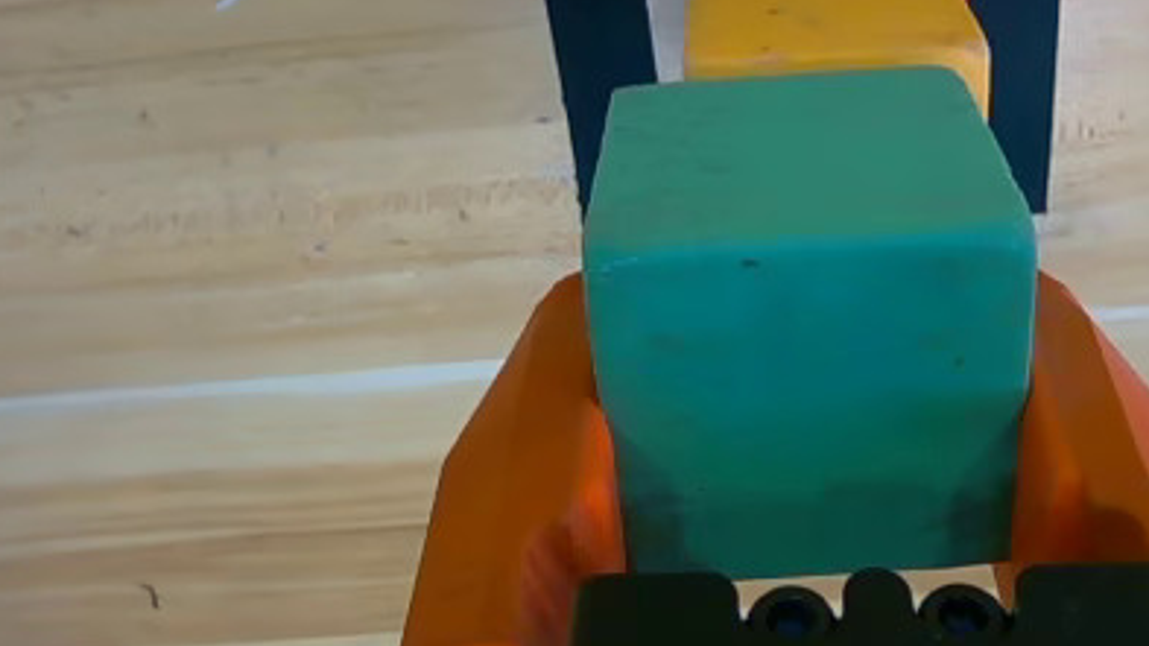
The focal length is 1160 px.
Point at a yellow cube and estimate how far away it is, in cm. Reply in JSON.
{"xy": [884, 13], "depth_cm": 16.2}
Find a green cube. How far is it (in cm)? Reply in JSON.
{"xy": [805, 247], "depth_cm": 10.5}
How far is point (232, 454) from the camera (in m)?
0.287
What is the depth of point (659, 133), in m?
0.123
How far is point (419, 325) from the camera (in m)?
0.267
